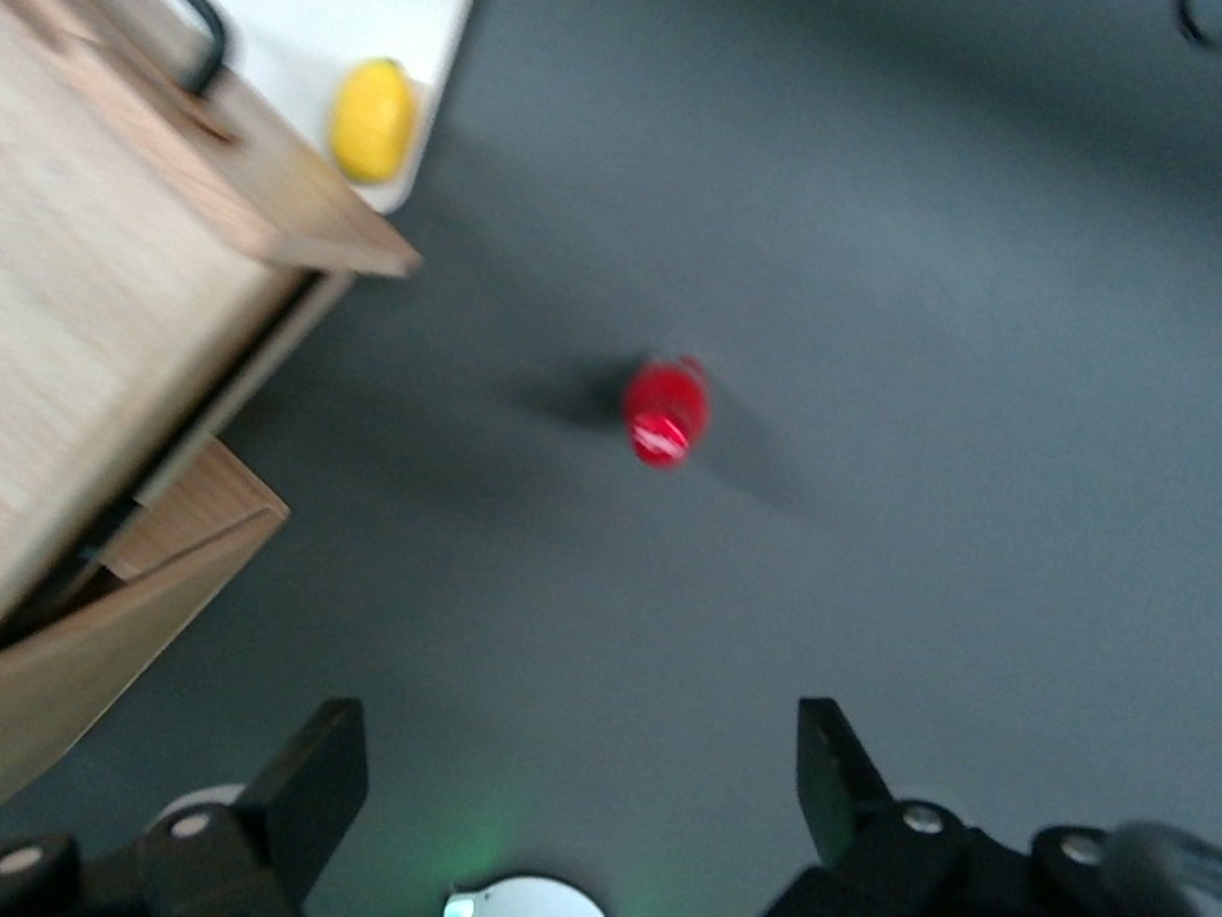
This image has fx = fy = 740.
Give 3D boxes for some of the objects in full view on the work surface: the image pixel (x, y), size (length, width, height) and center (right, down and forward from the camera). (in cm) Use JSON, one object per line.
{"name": "red bottle", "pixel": [665, 405], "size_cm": [4.7, 4.0, 19.0], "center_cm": [3.6, -4.1, 47.1]}

